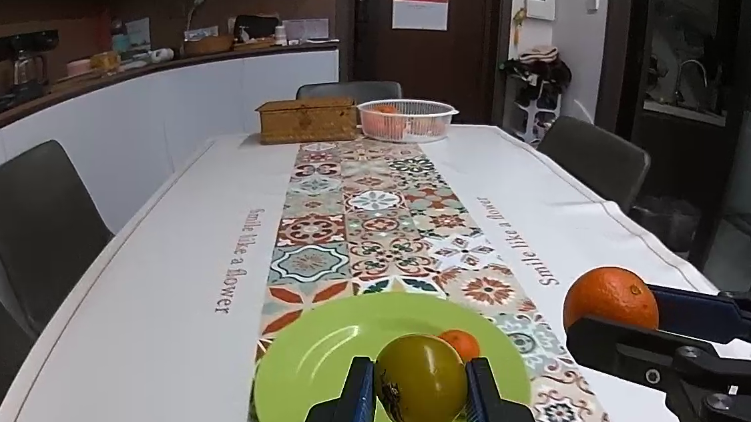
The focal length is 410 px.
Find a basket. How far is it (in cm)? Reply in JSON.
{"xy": [399, 120], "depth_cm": 96.3}
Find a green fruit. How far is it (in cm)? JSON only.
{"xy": [422, 385], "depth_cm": 10.6}
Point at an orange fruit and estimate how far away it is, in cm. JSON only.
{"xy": [607, 291], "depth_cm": 13.7}
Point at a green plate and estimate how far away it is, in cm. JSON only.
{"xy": [303, 370], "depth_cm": 32.6}
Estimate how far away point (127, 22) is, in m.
1.526
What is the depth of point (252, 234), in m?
0.555
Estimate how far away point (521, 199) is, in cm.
70.4
